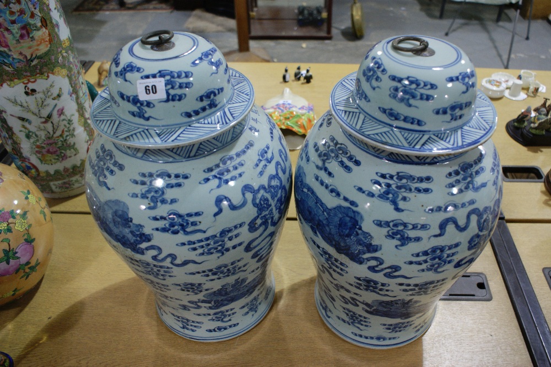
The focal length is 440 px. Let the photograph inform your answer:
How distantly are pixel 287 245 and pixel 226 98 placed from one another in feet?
2.14

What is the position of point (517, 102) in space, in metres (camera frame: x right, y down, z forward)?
(1.01, -0.34, 1.86)

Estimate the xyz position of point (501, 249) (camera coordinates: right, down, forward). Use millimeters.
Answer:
(657, 191, 1288)

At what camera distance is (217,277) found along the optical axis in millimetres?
907

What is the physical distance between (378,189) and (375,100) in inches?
5.8

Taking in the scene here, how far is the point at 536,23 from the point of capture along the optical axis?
371 centimetres

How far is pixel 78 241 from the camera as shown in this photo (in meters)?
1.36

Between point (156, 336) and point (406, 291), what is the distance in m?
0.64

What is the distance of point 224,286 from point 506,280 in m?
0.79

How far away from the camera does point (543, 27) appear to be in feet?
12.0

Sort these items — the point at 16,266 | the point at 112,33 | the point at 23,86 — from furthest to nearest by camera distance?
the point at 112,33
the point at 23,86
the point at 16,266

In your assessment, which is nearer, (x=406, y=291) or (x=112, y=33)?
(x=406, y=291)

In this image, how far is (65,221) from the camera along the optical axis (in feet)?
4.68

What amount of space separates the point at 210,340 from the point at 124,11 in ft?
12.6

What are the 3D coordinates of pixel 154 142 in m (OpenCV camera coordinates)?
(-0.20, -0.07, 0.73)

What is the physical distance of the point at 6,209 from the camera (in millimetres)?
1003

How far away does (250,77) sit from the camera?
6.60 ft

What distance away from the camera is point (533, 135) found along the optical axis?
5.31ft

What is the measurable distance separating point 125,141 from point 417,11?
3.92m

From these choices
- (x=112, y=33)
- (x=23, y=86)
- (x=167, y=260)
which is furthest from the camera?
(x=112, y=33)

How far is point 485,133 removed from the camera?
28.1 inches

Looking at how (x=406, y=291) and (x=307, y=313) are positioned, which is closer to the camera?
(x=406, y=291)
